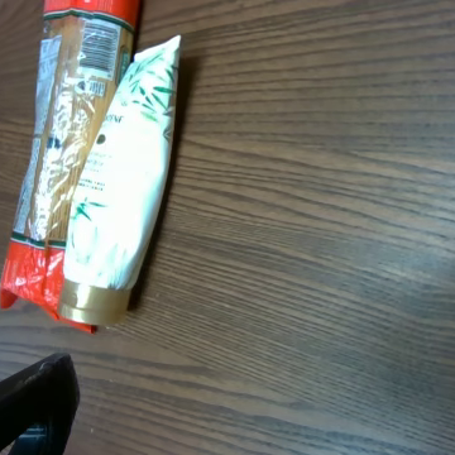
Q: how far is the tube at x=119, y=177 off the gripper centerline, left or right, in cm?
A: 11.0 centimetres left or so.
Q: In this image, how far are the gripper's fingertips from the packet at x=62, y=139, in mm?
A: Around 288 millimetres to the packet at x=62, y=139.
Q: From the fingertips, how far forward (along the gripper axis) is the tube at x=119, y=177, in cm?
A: About 20.6 centimetres.
